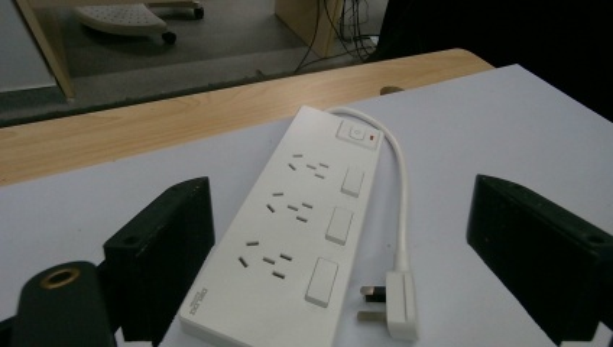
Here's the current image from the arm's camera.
What is the distance between the camera and the plug at pixel (395, 294)?
18.7 cm
What is the distance between the camera and the switch at pixel (324, 272)?
19.6 cm
What is the distance between the camera and the power strip at pixel (265, 300)?
18.1 cm
gripper aperture needed for the switch at pixel (324, 272)?
1.4 cm
